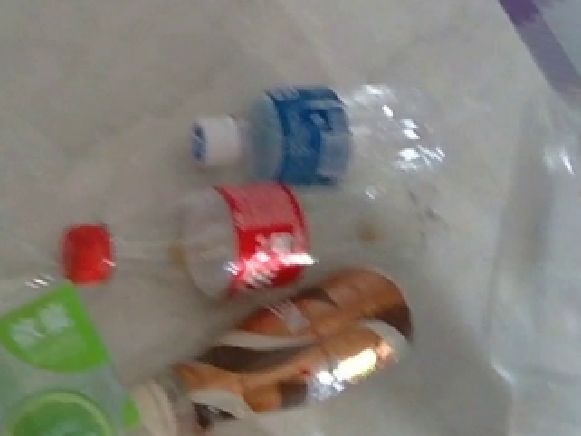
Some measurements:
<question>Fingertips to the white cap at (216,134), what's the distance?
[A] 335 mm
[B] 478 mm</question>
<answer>A</answer>
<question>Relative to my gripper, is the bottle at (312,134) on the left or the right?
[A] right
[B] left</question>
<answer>A</answer>
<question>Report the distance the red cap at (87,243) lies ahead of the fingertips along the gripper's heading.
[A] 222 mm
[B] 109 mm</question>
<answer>A</answer>
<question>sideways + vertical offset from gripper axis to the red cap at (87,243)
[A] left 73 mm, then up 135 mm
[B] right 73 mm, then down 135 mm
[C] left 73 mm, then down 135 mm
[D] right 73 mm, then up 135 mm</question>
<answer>C</answer>
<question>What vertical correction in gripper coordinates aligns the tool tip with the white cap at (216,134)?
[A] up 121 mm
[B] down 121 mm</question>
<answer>B</answer>
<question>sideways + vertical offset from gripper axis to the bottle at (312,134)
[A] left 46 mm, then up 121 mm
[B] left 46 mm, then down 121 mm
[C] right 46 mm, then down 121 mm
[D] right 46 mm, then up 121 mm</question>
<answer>C</answer>
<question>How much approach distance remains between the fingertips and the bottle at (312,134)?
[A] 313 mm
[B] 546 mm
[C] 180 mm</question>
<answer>A</answer>
